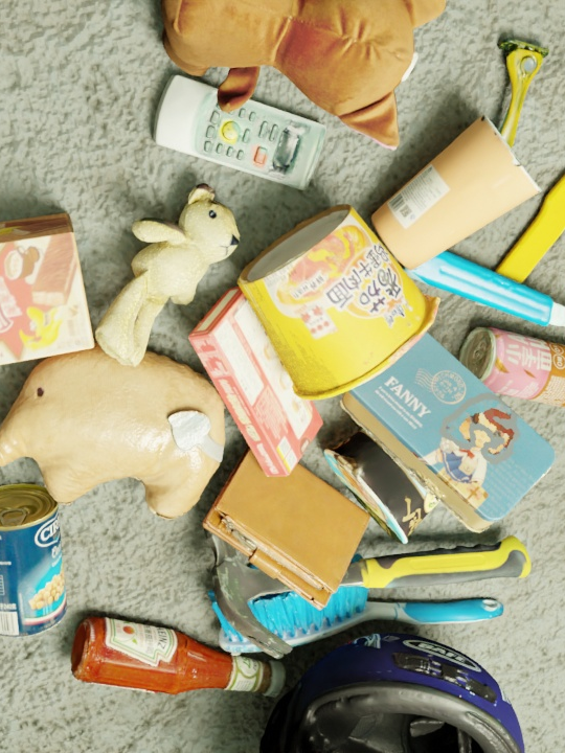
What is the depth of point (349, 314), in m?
0.723
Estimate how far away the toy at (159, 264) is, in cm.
75.5
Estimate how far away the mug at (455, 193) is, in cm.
78.9
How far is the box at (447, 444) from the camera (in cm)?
79.8
